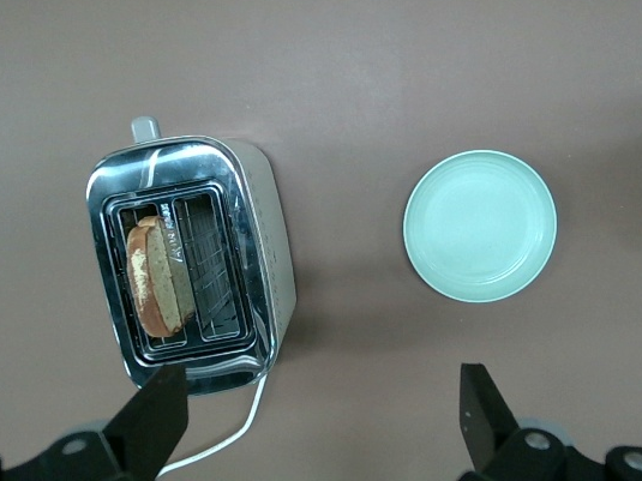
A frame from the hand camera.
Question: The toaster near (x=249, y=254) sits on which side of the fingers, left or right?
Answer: Left

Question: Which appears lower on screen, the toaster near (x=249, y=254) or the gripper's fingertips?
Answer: The gripper's fingertips

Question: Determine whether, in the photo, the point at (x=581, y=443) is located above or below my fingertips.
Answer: Below

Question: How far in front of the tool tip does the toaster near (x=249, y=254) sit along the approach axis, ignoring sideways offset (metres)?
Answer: 0.271m

